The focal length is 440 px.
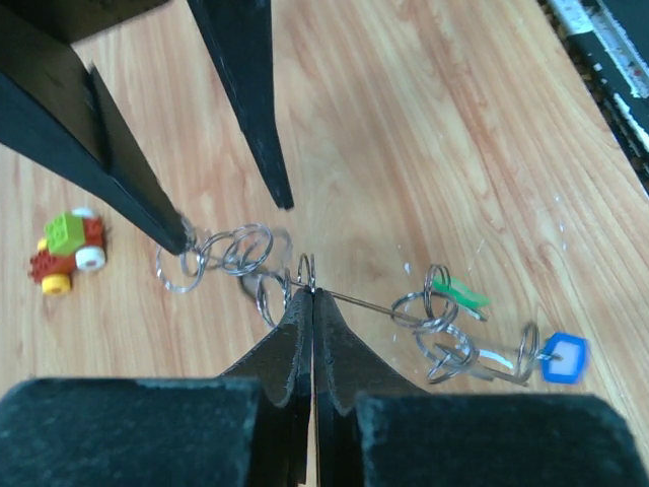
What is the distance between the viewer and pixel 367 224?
0.313 metres

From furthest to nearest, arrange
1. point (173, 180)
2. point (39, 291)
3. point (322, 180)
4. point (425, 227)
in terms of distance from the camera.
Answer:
1. point (39, 291)
2. point (173, 180)
3. point (322, 180)
4. point (425, 227)

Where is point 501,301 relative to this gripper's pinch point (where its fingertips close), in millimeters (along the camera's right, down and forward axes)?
(108, 16, 111)

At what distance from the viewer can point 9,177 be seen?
23.74 inches

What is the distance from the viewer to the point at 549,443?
0.032 metres

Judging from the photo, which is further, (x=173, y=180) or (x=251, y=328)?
(x=173, y=180)

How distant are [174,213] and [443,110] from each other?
0.210 meters

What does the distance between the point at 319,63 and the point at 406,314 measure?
0.707 feet

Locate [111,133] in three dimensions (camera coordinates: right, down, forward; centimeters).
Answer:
(-6.7, -3.5, 13.7)

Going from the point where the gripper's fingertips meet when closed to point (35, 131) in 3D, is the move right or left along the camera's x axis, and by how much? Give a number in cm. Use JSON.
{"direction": "left", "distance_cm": 6.5}

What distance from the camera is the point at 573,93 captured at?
0.262 meters

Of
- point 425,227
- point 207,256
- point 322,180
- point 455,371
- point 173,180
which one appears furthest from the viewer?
point 173,180

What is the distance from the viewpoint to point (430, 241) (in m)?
0.289

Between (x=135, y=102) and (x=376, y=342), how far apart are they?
381 mm

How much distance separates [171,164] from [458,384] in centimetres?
32.9

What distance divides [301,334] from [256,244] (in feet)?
0.866

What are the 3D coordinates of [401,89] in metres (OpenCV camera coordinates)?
(0.055, -0.112, 0.320)

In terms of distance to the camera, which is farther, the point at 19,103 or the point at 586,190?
the point at 586,190

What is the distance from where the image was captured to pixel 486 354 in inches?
10.21

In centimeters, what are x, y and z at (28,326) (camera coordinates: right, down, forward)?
(-35.1, 9.8, 51.0)

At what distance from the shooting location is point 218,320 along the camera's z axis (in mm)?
367

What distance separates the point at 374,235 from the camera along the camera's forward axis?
30.9cm

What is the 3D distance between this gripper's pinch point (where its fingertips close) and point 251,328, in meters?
0.211

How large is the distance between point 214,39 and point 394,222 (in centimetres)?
21.4

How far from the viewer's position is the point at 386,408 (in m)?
0.034

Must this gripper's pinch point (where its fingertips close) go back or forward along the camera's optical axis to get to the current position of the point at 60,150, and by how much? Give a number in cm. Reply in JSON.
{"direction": "back", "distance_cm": 3.9}
